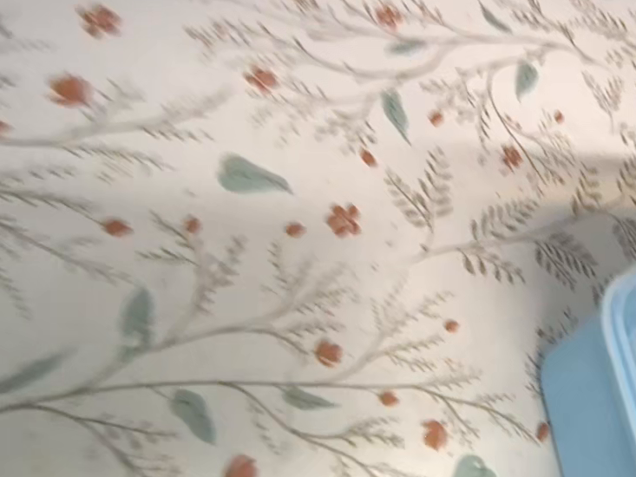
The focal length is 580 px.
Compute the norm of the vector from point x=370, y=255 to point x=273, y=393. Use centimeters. 7.2 centimeters
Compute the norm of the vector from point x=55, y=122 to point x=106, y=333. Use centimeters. 9.1 centimeters
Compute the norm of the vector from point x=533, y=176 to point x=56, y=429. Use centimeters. 24.3 centimeters
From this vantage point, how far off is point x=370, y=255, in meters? 0.277 meters
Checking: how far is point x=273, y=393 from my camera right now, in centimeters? 24.6 centimeters
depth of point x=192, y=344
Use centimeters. 25.0 centimeters
